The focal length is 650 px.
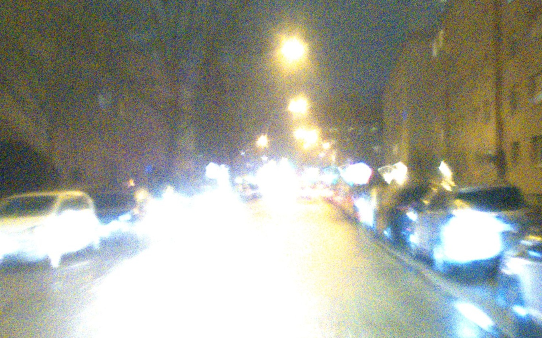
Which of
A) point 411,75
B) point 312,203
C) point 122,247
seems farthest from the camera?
point 411,75

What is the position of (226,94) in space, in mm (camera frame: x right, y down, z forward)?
(-3501, -5605, 51899)

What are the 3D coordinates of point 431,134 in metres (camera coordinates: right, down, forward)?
(15.94, -3.25, 63.52)

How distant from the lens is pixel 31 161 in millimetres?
30625

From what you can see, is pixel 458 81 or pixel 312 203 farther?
pixel 312 203

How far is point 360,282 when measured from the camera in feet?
34.9

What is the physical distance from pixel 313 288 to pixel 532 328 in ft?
13.1

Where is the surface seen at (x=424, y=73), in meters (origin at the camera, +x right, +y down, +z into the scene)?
(15.27, -9.12, 63.78)

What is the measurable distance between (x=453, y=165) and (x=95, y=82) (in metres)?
23.3

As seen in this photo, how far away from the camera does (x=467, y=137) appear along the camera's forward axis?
1808 inches

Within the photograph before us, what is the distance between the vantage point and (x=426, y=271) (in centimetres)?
1073

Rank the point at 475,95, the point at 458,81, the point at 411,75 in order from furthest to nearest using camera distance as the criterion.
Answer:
the point at 411,75, the point at 458,81, the point at 475,95

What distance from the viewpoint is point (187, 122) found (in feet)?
168

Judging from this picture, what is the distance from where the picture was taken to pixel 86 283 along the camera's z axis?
993cm

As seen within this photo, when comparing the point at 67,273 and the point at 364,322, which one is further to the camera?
the point at 67,273

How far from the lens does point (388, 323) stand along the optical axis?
7307 millimetres

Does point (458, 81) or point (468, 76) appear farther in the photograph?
point (458, 81)

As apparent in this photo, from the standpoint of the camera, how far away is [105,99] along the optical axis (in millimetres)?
25815

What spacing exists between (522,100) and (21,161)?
2409cm

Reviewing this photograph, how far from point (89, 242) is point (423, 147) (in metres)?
52.4

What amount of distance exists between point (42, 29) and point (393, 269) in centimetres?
1969

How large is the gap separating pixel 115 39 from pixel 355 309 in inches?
801

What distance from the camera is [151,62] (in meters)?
26.3
